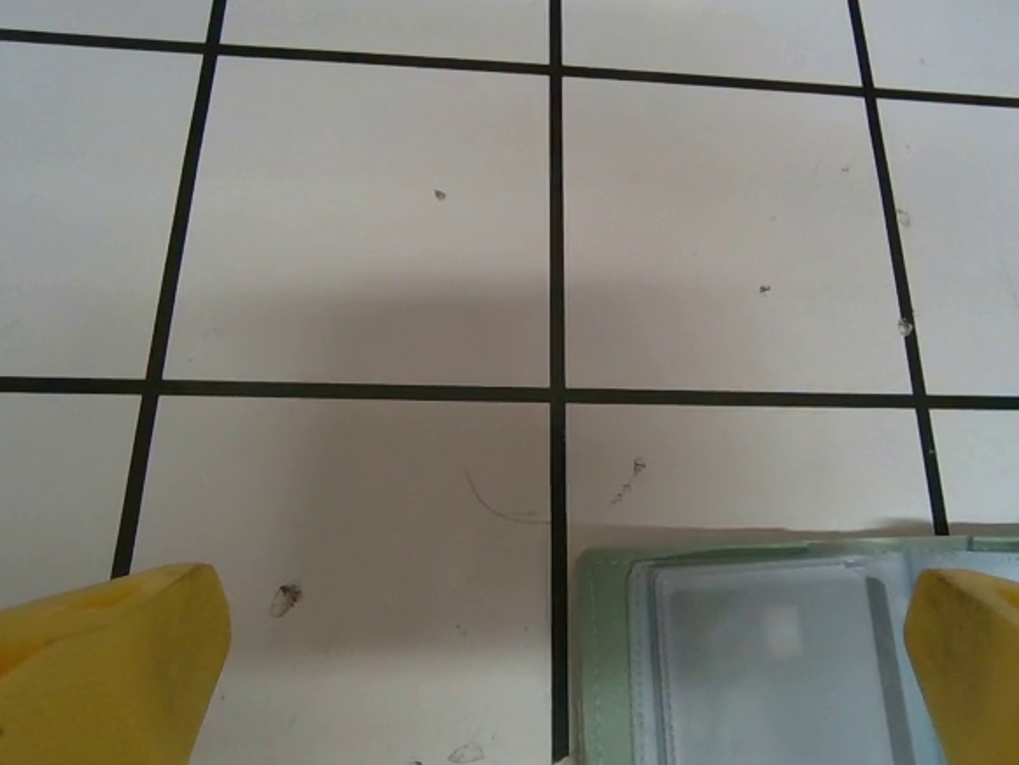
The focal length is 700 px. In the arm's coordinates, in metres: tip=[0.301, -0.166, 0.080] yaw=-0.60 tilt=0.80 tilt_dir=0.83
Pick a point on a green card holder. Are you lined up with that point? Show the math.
Green card holder: at (753, 652)
Going straight down, the gripper lands at: (522, 593)
Error right in the picture ≈ 0.054 m
Error up in the picture ≈ -0.014 m
Picture right, in the arm's axes = (cos(yaw), sin(yaw)) = (cos(-0.60), sin(-0.60)) = (0.825, -0.565)
Picture up, in the arm's axes = (-sin(yaw), cos(yaw)) = (0.565, 0.825)
Move = error right × picture right + error up × picture up = 0.054 × (0.825, -0.565) + (-0.014) × (0.565, 0.825) = (0.037, -0.042) m
Target = tip + move = (0.301, -0.166) + (0.037, -0.042) = (0.338, -0.208) m
Distance to move = √(0.037² + (-0.042)²) = 0.056 m
Lined up (within 0.02 m)? 0.056 ≥ 0.02, so no
